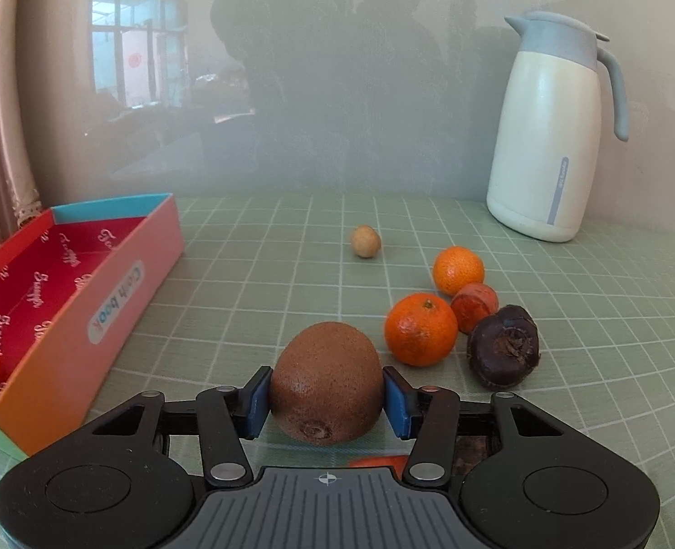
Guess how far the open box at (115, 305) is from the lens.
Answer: approx. 180 mm
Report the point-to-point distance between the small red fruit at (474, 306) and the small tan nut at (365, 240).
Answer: approx. 112 mm
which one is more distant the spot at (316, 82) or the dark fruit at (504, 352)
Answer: the spot at (316, 82)
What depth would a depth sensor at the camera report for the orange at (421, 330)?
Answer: approx. 173 mm
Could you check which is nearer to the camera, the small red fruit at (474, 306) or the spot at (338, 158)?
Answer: the small red fruit at (474, 306)
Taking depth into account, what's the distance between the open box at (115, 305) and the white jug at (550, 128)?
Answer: approx. 411 mm
